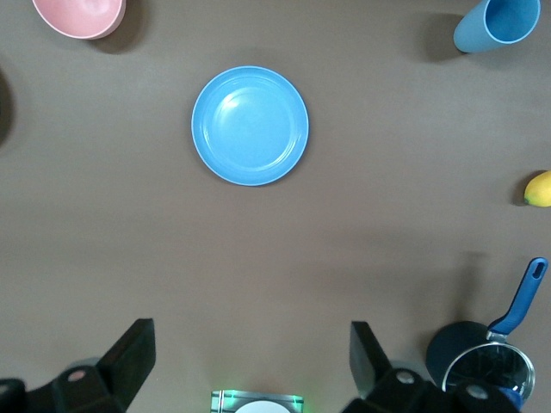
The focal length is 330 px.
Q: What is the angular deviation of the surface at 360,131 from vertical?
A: 90°
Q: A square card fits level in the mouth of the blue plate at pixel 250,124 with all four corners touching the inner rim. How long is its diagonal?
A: 18.2 cm
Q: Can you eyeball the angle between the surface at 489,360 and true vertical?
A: 81°
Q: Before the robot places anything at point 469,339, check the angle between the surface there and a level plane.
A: 85°
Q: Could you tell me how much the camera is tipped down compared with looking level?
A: 79°
